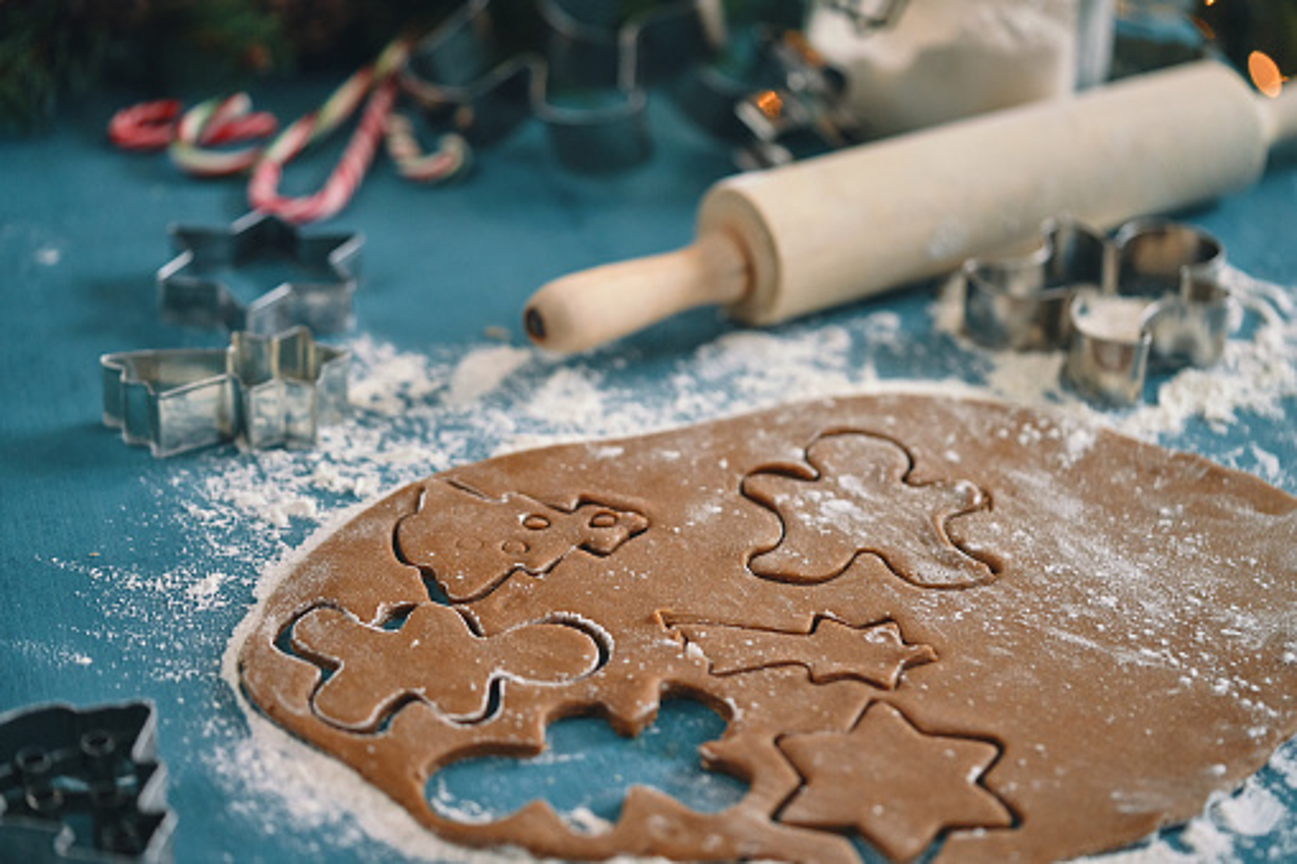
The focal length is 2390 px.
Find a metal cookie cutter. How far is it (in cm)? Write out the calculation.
Pixel: (1107, 304)
Edge pixels: (964, 304), (1226, 304)
Apparent size = 1226 - 964 = 262 px
Physical size ~ 8.8 cm
Depth = focal length * physical size / apparent size = 2390 * 8.8 / 262 = 80.3 cm
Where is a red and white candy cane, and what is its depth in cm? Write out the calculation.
Pixel: (319, 131)
Edge pixels: (271, 212), (408, 44)
Apparent size = sqrt((408 - 271)**2 + (212 - 44)**2) = 217 px
Physical size ~ 8.2 cm
Depth = focal length * physical size / apparent size = 2390 * 8.2 / 217 = 90.3 cm
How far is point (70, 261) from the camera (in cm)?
84.1
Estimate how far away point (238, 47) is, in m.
0.938
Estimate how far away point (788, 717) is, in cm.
63.1
